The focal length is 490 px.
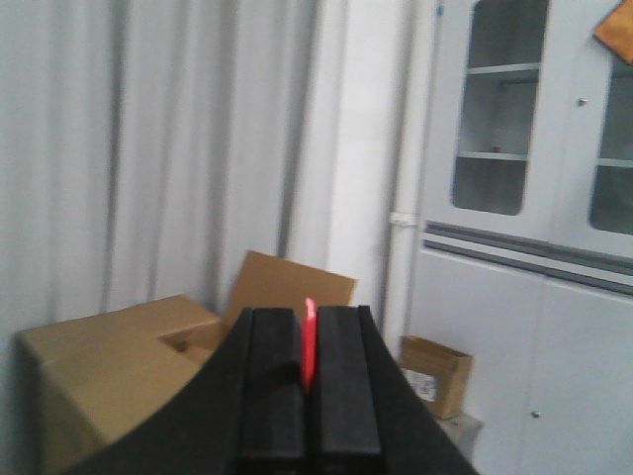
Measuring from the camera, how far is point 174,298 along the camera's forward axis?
1516mm

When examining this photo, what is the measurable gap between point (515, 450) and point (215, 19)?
1.529 m

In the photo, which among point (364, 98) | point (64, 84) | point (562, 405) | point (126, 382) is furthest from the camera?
point (364, 98)

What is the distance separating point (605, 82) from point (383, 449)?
1425 millimetres

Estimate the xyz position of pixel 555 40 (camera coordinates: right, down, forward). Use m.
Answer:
(0.671, -0.473, 1.315)

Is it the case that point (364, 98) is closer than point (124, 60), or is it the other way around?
point (124, 60)

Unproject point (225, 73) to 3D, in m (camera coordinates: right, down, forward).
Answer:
(-0.232, -0.420, 1.437)

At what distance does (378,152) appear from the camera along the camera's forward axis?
176.7 centimetres

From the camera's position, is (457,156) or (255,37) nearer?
(255,37)

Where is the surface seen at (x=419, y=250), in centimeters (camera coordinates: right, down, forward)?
(39.7, 11.6, 167.9)

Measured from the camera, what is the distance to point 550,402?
1365 millimetres

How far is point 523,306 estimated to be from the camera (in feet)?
4.633

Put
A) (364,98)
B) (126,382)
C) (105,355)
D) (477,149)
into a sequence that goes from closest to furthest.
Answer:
(126,382) → (105,355) → (477,149) → (364,98)

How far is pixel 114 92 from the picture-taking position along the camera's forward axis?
1.300m

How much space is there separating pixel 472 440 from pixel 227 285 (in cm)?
89.0

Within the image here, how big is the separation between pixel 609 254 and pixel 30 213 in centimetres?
144.6

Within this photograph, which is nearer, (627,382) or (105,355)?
(105,355)

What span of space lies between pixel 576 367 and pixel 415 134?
0.849 m

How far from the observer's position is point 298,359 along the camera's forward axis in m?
0.089

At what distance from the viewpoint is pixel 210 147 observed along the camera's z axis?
148.1 centimetres

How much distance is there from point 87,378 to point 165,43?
0.871 m

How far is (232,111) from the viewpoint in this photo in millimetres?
1427

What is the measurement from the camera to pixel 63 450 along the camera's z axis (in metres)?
1.003
